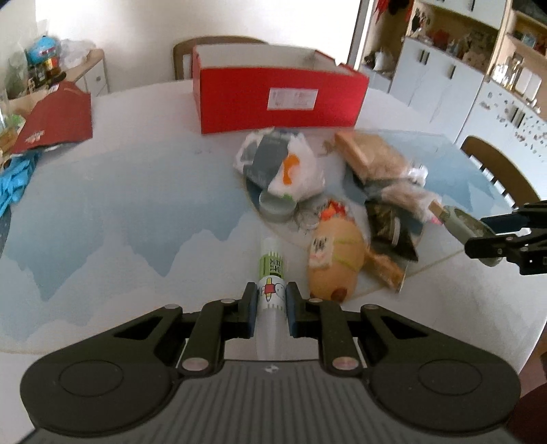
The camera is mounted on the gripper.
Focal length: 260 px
Looking at this photo, would you say the glue stick seen at (270, 290) is nearer to the camera than the red box seen at (278, 98)?
Answer: yes
What's the camera depth reading for pixel (373, 28)?
Answer: 85.4 in
which one is more distant pixel (412, 102) or pixel (489, 243)
Answer: pixel (412, 102)
does the camera sit more than 5 in from pixel (148, 268)
Answer: yes
